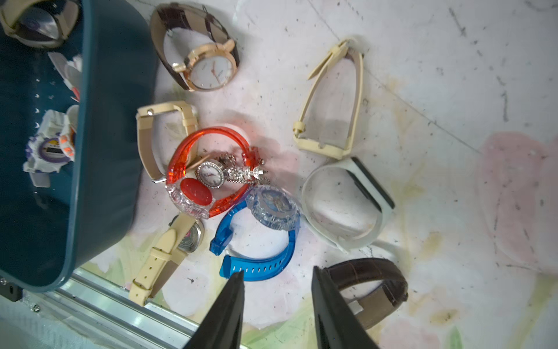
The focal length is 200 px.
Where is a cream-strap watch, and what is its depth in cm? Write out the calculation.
Position in the image: (341, 51)
Opposite edges: (318, 153), (348, 40)
Size in pixels = √((348 - 318)² + (153 - 40)²) = 117 px
True size ≈ 7.6 cm
Depth = focal length · true size / size in pixels = 200 · 7.6 / 117 = 13.0 cm
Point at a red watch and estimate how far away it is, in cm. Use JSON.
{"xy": [177, 171], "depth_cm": 16.0}
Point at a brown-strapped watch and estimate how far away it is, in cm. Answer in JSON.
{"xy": [208, 68], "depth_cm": 14.4}
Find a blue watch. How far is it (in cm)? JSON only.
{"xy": [272, 205], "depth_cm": 14.6}
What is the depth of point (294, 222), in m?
0.15
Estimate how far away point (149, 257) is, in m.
0.17
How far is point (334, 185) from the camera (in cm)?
16.2
